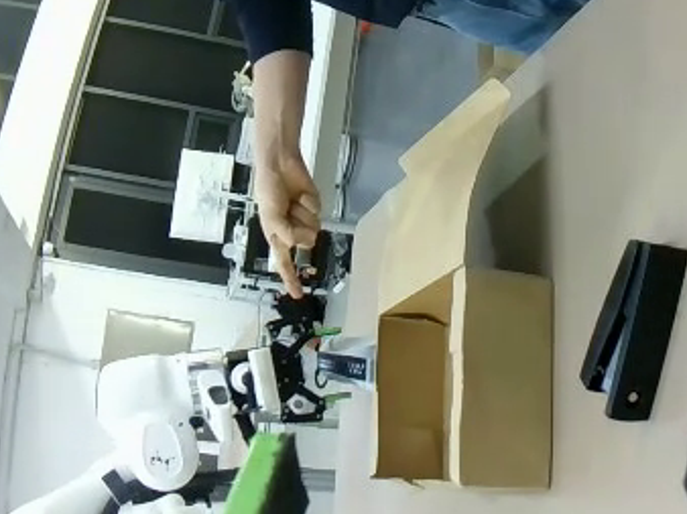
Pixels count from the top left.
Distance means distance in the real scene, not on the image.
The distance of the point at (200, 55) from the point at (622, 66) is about 6674mm.
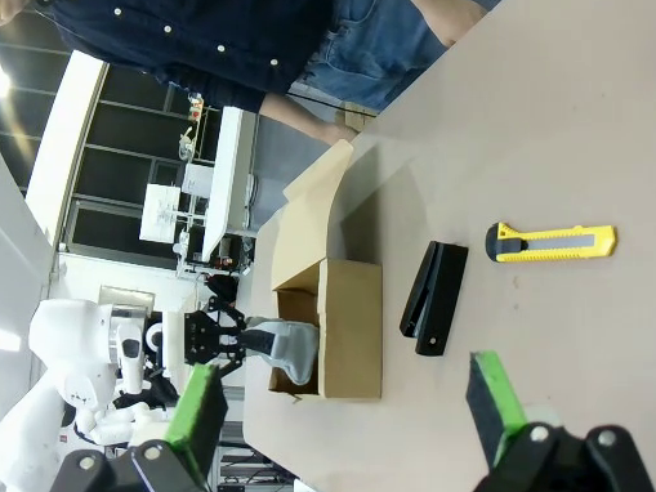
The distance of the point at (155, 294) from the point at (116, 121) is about 2647mm.
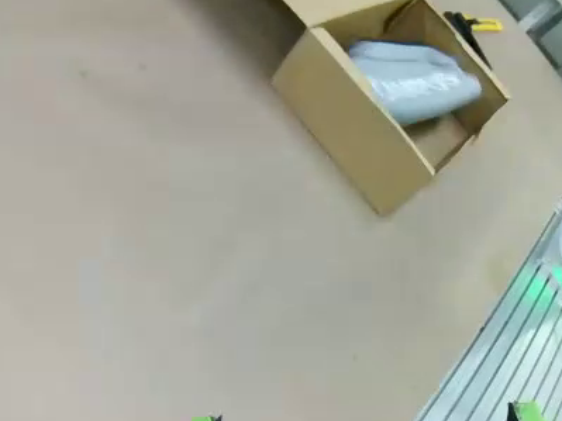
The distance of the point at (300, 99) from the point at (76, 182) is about 239mm.
